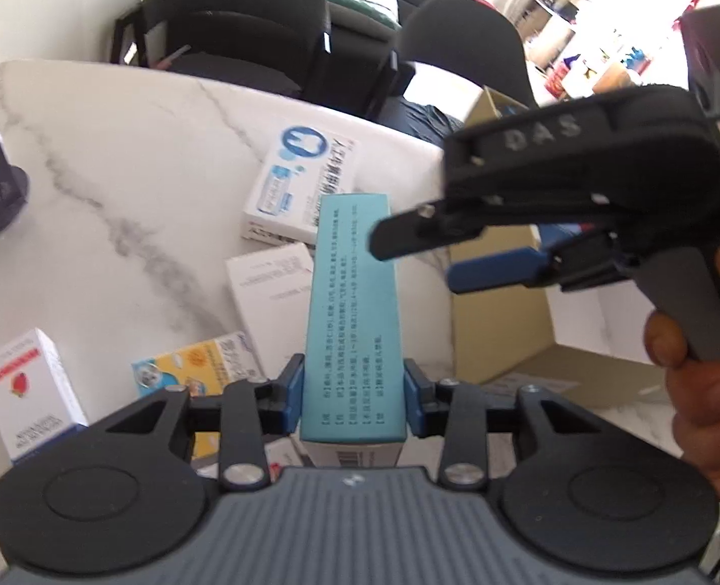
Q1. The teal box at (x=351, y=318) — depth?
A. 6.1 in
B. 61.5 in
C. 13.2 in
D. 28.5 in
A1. A.

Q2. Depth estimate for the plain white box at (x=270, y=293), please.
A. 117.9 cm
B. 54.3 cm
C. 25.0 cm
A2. C.

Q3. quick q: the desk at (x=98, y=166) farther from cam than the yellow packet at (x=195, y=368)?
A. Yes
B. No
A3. A.

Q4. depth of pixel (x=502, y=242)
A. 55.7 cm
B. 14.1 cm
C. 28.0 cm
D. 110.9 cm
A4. C.

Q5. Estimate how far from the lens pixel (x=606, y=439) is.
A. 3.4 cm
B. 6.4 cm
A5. B.

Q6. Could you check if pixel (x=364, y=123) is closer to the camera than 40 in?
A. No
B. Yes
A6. B.

